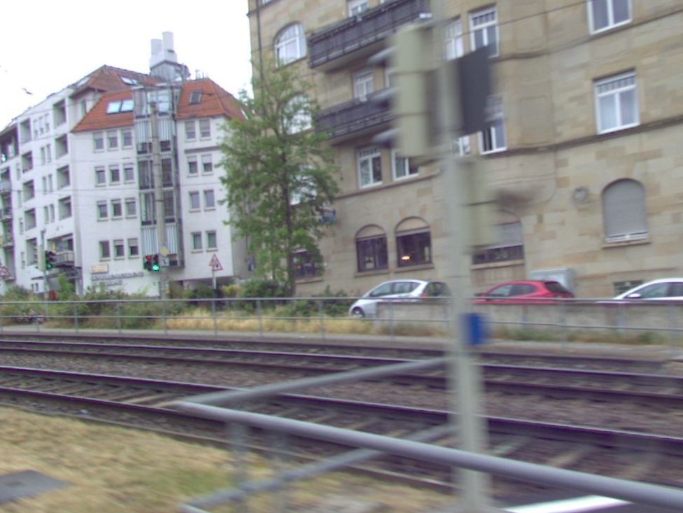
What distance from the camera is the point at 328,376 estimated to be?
11766 mm

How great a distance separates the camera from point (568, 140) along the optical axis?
23.8 metres

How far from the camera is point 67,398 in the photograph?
1109 cm

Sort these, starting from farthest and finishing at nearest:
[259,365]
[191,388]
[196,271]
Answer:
[196,271]
[259,365]
[191,388]

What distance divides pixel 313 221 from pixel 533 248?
33.2ft

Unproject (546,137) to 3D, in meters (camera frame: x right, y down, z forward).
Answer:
(7.24, -4.08, 24.23)

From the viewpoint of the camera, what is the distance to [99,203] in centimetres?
5919

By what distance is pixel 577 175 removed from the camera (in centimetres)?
2347

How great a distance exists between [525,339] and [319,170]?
64.6 ft

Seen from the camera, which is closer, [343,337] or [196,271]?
[343,337]

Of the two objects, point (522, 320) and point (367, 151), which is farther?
point (367, 151)

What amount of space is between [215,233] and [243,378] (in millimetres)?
45390

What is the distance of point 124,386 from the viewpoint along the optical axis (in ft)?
38.5

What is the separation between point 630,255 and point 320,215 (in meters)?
15.0

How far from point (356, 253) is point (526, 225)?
8802mm

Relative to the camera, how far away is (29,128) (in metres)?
72.4

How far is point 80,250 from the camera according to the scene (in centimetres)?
6481

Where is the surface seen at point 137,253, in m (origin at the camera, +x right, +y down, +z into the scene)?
(-16.36, -0.24, 57.97)

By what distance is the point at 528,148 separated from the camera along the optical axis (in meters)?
24.4

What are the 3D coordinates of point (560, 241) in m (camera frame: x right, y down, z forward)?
(7.67, -0.51, 23.90)

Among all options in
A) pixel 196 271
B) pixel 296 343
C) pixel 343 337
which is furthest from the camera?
pixel 196 271

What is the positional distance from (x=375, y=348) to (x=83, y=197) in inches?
2002

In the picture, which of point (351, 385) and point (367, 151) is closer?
point (351, 385)
